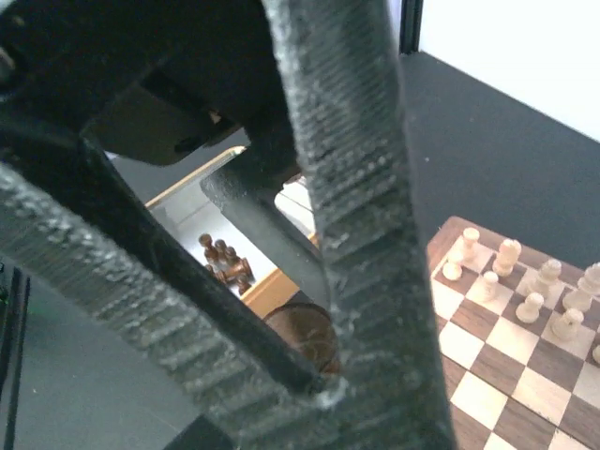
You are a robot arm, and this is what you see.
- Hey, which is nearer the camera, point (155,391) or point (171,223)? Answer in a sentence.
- In the comparison between point (155,391) and point (171,223), the closer to the camera is point (155,391).
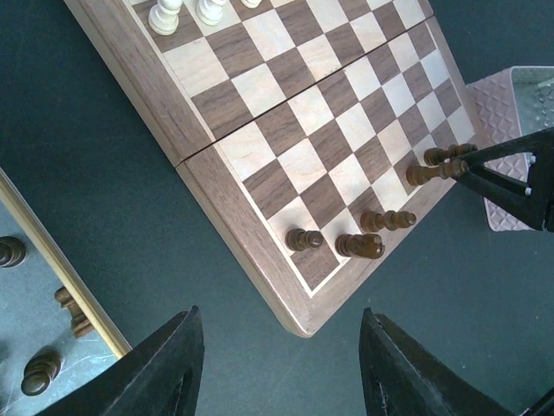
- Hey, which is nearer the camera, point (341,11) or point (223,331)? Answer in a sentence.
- In the comparison between point (341,11) and point (223,331), the closer to the camera is point (223,331).
